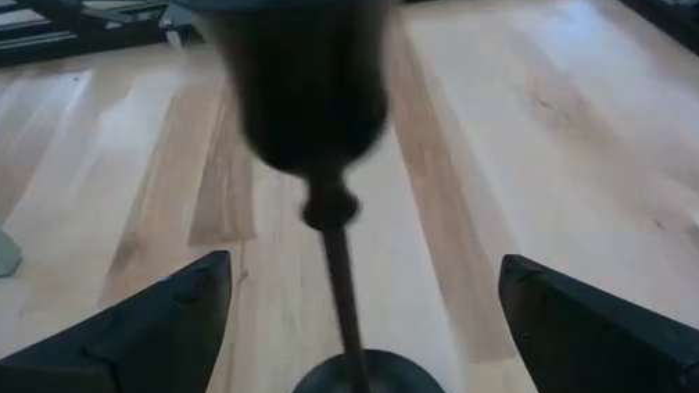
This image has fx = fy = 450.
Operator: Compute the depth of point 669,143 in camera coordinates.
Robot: ~26.8 cm.
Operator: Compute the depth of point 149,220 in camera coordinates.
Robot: ~27.0 cm.
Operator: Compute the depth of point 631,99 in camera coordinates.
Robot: ~30.2 cm.
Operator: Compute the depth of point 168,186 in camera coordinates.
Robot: ~29.1 cm.
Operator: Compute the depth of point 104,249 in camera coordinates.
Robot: ~25.6 cm.
